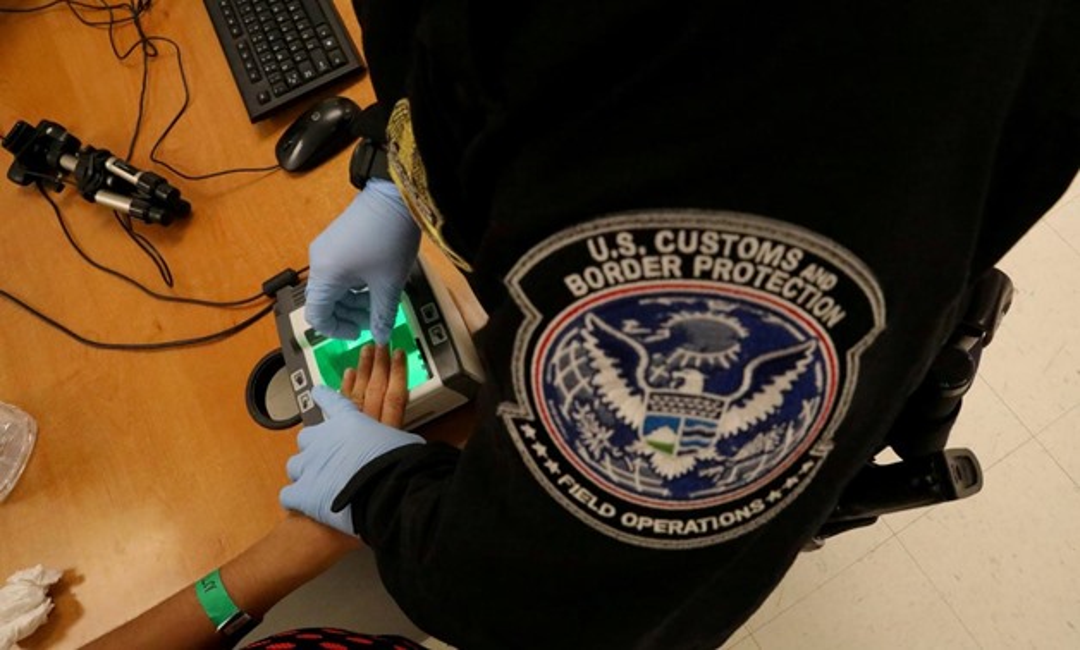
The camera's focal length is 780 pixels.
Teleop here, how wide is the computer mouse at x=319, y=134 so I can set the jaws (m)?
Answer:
Close to 0.054 meters.
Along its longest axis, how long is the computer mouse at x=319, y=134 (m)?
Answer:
It's about 0.102 meters long.
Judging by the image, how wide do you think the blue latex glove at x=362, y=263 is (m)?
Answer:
0.094 meters, roughly.
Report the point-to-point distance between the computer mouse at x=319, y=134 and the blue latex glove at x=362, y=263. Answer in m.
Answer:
Just about 0.183 meters.
